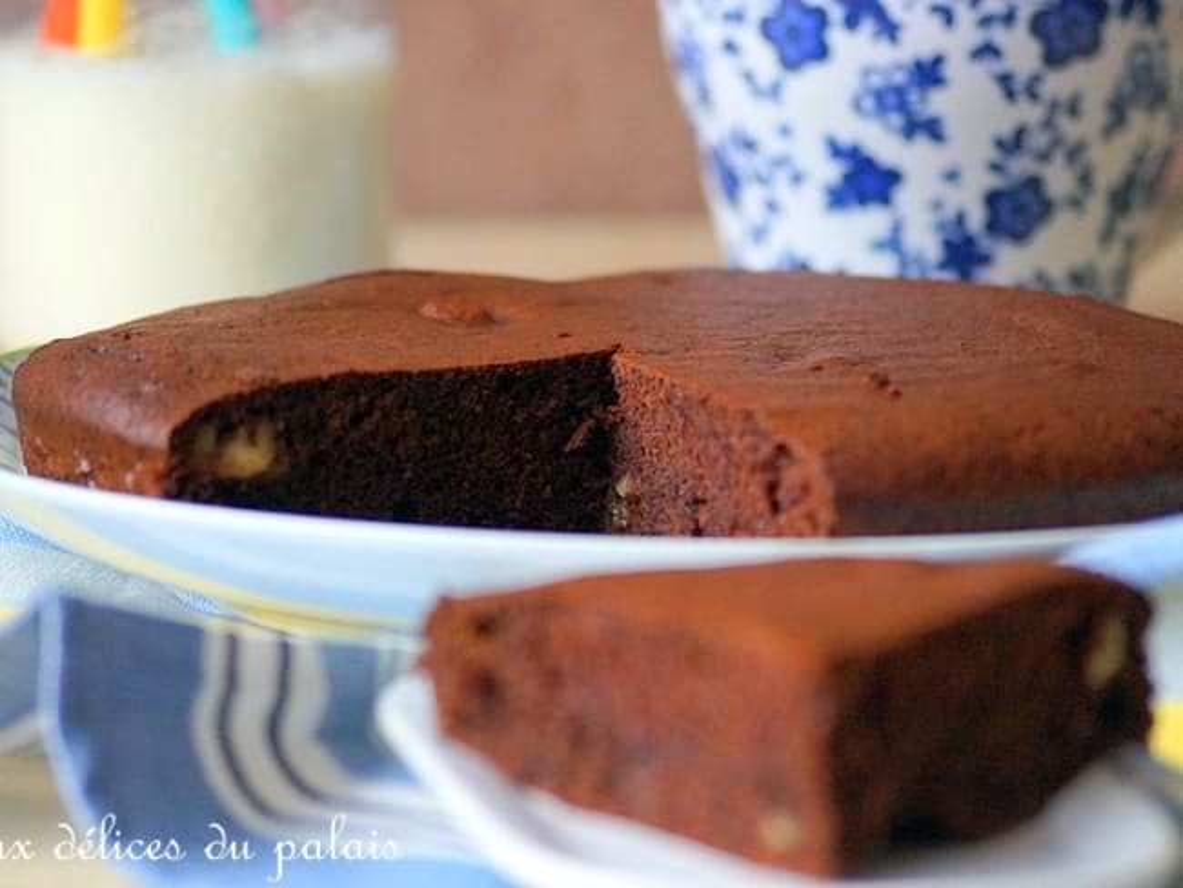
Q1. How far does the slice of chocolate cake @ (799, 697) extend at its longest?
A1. 9.9 centimetres

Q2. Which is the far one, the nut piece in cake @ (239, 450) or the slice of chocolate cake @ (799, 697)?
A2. the nut piece in cake

